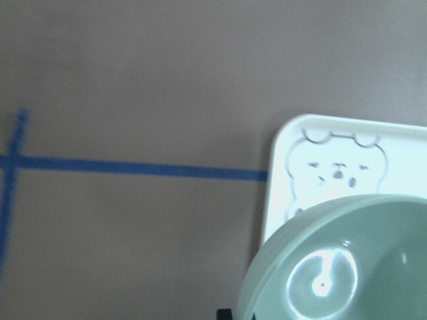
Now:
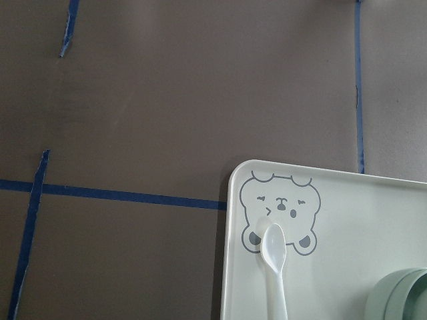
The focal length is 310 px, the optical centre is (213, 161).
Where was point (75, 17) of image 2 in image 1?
out of view
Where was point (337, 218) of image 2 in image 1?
out of view
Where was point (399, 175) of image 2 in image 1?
out of view
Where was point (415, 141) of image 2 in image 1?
out of view
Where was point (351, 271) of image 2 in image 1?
out of view
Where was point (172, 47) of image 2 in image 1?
out of view
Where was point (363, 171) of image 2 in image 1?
out of view
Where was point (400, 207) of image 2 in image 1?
out of view
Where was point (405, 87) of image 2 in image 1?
out of view
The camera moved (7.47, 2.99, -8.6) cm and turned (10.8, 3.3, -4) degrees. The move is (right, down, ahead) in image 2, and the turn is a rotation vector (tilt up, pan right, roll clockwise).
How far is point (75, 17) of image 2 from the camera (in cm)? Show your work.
In image 1: out of view, so can't triangulate
Depth by eye ≈ 35.1 cm
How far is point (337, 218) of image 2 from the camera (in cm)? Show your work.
In image 1: out of view, so can't triangulate
Depth by eye ≈ 40.4 cm
